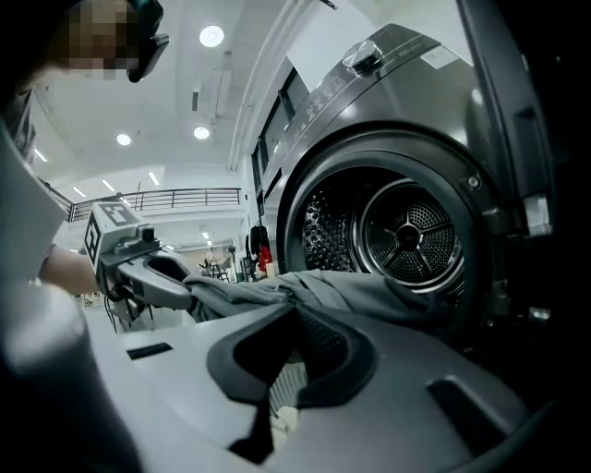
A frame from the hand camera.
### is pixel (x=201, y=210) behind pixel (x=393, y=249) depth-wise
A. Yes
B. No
A

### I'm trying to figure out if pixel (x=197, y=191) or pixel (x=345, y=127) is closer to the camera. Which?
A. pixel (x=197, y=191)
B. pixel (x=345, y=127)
B

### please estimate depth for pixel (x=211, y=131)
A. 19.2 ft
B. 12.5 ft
B

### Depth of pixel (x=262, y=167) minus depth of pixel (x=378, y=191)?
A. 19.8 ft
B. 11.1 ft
B

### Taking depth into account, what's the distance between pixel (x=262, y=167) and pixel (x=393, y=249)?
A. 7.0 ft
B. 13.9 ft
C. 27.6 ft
B

